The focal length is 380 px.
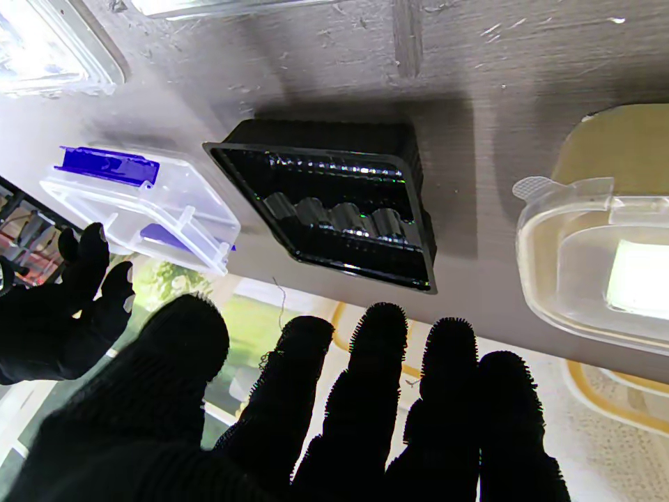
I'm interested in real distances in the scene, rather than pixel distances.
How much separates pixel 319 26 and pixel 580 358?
36.7cm

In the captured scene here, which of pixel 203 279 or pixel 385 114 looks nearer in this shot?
pixel 385 114

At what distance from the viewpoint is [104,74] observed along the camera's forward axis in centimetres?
29.1

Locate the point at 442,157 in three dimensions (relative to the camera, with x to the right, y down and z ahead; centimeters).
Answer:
(6.5, -5.6, 23.4)

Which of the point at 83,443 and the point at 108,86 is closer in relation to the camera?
the point at 83,443

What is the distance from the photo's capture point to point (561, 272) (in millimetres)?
172

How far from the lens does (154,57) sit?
0.263 m

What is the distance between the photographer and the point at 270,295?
1.962 ft

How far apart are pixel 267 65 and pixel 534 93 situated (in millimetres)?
145

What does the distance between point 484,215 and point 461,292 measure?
0.135 metres

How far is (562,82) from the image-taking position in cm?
16.5

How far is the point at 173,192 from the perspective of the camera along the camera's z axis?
1.173 feet

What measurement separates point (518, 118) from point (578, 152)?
0.035 meters

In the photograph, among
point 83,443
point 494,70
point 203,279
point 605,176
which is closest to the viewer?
point 83,443

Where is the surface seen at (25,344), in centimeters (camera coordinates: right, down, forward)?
(-18.3, 5.6, 21.7)

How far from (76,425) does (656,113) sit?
0.208 meters

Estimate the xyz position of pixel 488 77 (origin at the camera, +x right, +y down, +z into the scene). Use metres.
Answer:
(0.069, -0.078, 0.177)

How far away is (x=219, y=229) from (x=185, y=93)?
5.96 inches

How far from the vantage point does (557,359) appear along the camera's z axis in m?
0.383

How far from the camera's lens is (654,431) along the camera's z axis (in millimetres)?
308

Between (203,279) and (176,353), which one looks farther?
(203,279)

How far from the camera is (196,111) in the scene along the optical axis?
299 mm

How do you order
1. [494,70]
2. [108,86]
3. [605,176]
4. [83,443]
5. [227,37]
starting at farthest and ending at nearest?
1. [108,86]
2. [227,37]
3. [494,70]
4. [605,176]
5. [83,443]
